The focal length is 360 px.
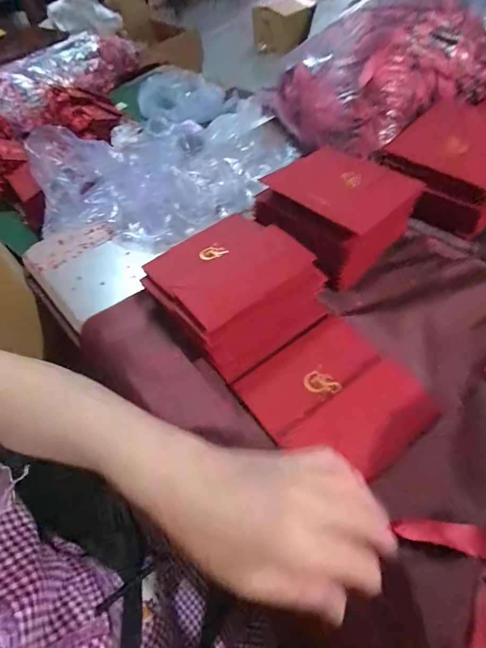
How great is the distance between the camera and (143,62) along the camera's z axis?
1427 millimetres

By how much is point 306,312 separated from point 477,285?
7.82 inches

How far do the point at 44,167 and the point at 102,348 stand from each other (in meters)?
0.536

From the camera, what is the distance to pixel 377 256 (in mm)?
425

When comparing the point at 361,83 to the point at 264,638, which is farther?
the point at 361,83

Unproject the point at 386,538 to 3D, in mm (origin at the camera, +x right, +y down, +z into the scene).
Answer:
(94, 140, 234)

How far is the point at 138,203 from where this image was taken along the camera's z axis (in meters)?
0.519

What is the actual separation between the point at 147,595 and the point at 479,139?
26.39 inches

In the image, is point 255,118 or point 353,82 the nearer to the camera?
point 353,82

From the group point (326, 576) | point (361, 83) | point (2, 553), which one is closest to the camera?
point (326, 576)

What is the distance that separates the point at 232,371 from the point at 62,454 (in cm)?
15.9

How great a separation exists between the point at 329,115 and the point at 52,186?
1.944 ft

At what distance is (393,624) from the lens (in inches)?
15.60

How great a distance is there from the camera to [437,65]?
49.8 cm

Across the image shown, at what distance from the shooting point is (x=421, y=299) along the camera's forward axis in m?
0.399

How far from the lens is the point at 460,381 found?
0.345 metres

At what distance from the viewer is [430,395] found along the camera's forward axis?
33.8 cm

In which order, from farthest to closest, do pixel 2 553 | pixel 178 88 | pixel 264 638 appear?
pixel 178 88 > pixel 264 638 > pixel 2 553

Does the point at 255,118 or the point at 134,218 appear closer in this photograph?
the point at 134,218

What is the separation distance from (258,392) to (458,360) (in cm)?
20.1

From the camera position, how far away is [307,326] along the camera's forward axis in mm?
381

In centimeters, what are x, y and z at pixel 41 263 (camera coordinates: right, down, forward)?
(-27.2, -8.1, 48.4)

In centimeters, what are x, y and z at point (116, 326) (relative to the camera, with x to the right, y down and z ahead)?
(-14.1, 0.3, 39.8)
